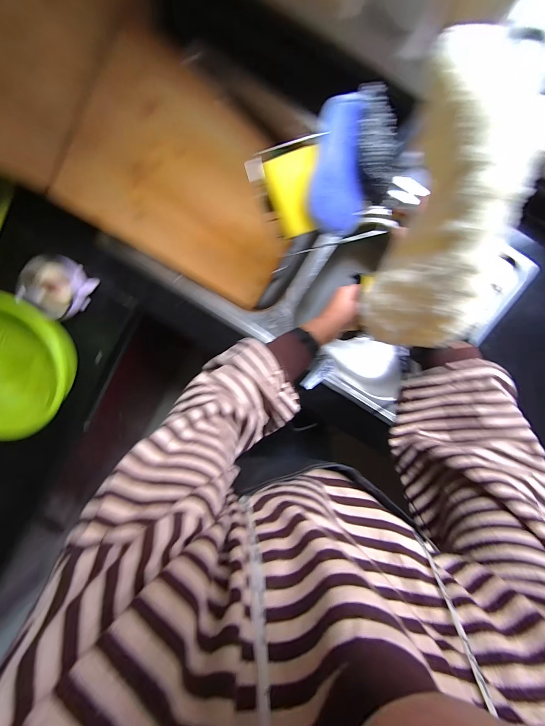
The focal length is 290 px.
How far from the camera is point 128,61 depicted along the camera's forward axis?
0.458m

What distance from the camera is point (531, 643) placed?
192 millimetres

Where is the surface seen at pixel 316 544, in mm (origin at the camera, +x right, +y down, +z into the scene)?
(30, 122, 193)

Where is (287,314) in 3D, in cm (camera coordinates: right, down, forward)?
(3.1, -9.6, 57.1)

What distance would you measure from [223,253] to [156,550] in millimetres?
570

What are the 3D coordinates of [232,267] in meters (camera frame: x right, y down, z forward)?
(-0.089, -0.212, 0.635)

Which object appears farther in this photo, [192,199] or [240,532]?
[192,199]

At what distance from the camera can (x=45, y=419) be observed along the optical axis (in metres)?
0.532

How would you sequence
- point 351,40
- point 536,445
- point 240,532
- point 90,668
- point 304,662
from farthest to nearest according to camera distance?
point 351,40
point 536,445
point 240,532
point 304,662
point 90,668

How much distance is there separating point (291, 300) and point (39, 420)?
0.529m

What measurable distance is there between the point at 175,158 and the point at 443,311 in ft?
1.815

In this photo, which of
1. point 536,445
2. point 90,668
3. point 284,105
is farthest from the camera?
point 284,105

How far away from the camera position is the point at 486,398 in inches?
13.22

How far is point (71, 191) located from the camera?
0.501m

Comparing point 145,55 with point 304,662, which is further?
point 145,55

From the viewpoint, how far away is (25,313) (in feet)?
1.666

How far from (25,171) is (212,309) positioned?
35.9cm

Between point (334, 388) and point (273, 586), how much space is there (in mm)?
436

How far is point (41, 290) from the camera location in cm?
55.1

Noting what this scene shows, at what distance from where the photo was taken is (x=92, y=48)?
1.401 feet

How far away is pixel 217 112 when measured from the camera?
0.534m

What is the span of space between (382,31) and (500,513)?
604mm

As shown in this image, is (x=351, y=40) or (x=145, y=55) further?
(x=145, y=55)
